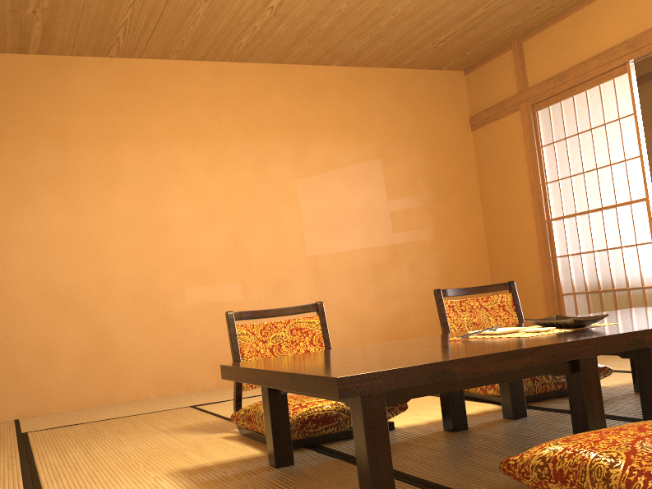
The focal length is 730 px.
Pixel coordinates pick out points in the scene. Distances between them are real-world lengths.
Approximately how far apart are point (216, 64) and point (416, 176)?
192 cm

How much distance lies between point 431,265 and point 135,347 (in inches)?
101

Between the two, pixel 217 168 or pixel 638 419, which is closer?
pixel 638 419

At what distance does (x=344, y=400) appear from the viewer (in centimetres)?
196

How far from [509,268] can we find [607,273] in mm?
3051

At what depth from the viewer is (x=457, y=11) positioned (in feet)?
17.1

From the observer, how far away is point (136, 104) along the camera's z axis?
539cm

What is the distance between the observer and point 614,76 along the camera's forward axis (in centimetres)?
510

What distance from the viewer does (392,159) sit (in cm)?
622

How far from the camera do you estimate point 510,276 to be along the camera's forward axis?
623 centimetres

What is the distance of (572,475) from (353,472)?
86 cm

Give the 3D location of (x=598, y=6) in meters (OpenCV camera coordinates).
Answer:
(1.92, -1.68, 5.15)

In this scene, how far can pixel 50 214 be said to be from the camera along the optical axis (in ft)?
16.6

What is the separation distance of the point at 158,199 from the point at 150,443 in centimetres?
249

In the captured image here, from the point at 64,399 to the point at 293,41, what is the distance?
9.96 feet

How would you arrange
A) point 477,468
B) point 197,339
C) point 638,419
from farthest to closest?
1. point 197,339
2. point 638,419
3. point 477,468

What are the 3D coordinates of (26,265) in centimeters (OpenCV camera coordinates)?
(-203, 15, 495)

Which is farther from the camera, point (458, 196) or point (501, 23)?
point (458, 196)

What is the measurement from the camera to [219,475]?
243 centimetres

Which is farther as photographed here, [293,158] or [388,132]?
[388,132]

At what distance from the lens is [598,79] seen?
524 centimetres

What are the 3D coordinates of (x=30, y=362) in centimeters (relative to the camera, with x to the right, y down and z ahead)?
(-199, 79, 488)

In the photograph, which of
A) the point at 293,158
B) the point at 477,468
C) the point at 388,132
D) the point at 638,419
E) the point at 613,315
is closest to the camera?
the point at 477,468
